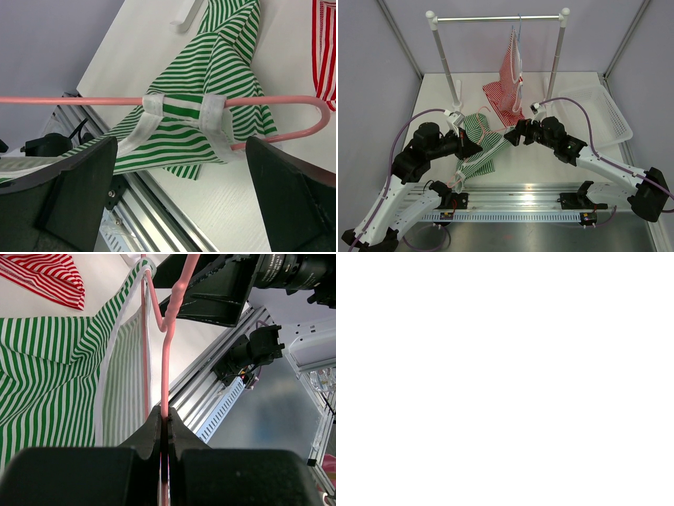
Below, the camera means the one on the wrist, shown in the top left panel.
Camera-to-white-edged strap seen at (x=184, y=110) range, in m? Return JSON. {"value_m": 0.13}
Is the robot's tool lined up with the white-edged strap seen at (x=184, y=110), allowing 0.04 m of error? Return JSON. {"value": true}
